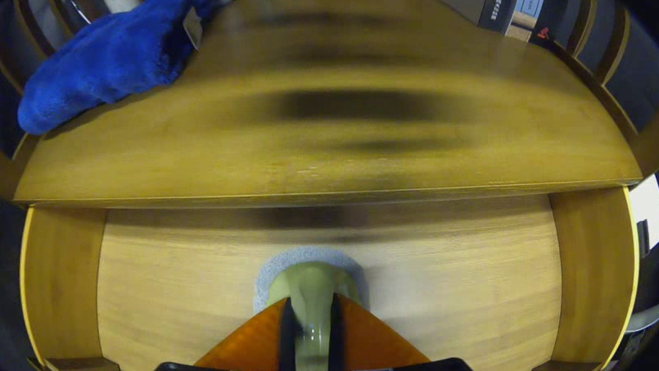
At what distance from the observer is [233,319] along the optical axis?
0.666ft

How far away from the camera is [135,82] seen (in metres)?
0.127

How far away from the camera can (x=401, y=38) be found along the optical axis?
0.585 ft

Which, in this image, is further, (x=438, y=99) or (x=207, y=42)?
(x=207, y=42)

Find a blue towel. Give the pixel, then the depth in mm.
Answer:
(116, 55), 107 mm

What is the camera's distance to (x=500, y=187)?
11.3 cm

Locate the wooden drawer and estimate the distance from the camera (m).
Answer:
[452, 300], 0.204 m

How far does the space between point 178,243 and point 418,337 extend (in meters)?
0.253

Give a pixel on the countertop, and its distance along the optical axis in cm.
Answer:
[403, 145], 12.5 cm

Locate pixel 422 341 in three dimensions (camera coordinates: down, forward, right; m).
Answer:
(0.156, 0.189, 0.086)

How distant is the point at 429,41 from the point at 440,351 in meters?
0.305

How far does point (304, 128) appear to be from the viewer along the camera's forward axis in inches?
5.20

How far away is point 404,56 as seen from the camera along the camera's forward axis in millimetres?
163

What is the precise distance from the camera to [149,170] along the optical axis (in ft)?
0.410

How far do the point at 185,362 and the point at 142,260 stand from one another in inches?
5.29

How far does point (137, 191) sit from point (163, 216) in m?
0.155

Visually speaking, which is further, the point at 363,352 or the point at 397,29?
the point at 397,29

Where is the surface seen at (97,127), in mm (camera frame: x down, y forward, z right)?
(-56, 148, -181)

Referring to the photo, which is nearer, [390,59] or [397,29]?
[390,59]

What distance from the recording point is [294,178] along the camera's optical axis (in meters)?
0.119
